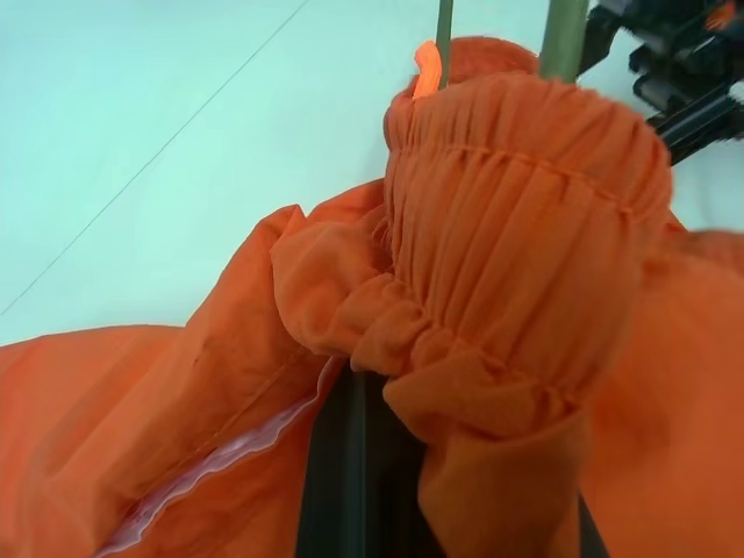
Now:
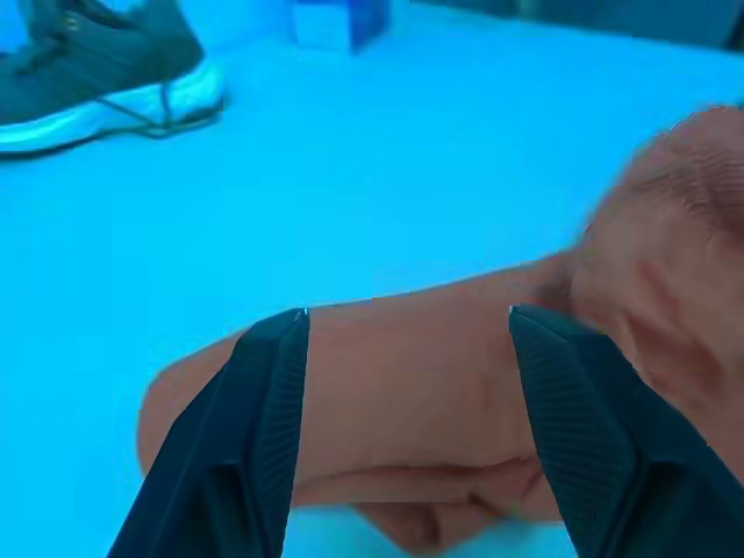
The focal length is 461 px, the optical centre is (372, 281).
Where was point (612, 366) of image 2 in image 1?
on the gripper
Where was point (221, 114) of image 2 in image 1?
out of view
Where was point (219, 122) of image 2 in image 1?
out of view
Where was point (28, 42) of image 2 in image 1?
out of view
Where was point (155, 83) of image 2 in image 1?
out of view
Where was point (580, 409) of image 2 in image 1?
on the gripper
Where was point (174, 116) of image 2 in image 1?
out of view
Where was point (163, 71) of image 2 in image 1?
out of view
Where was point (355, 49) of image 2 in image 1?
out of view
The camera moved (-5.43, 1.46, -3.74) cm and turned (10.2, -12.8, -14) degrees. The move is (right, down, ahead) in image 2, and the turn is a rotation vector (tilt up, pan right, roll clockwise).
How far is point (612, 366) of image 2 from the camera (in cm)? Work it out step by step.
In image 1: it moves with the camera, so can't triangulate
Depth ≈ 7.5 cm
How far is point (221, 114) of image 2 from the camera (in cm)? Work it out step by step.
In image 1: out of view, so can't triangulate
Depth ≈ 46.2 cm
